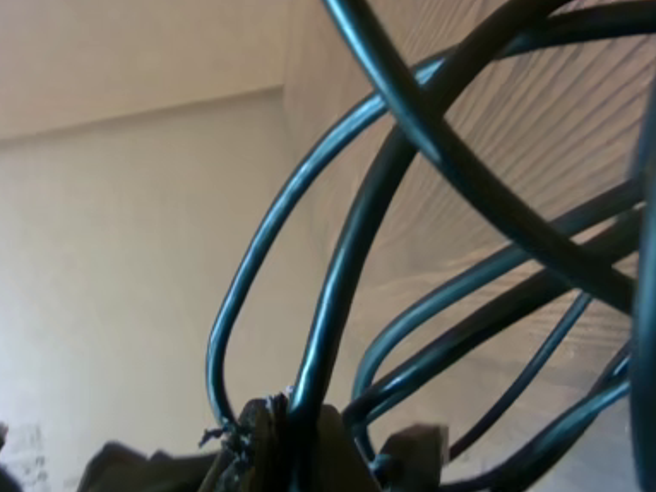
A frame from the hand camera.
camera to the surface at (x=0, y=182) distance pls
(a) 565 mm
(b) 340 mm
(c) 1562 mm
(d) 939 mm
(d) 939 mm
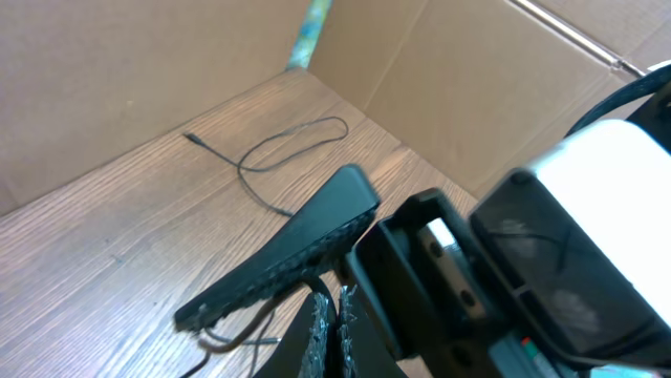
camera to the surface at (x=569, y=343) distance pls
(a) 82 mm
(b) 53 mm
(a) 82 mm
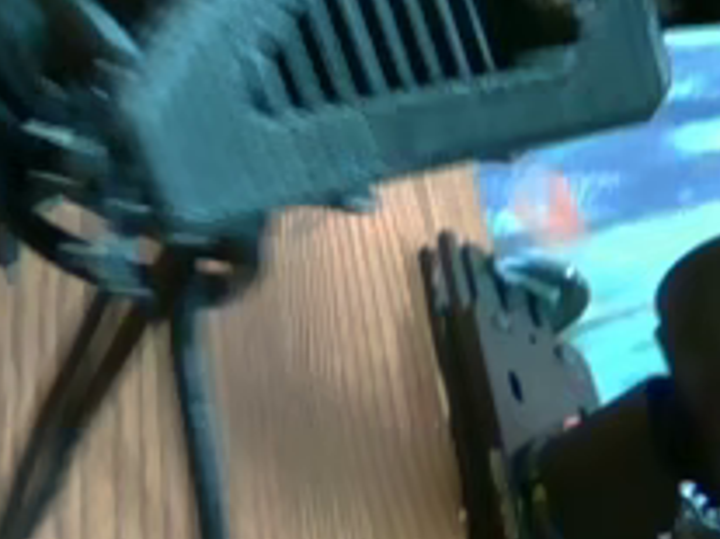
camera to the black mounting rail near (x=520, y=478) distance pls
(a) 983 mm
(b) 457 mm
(b) 457 mm
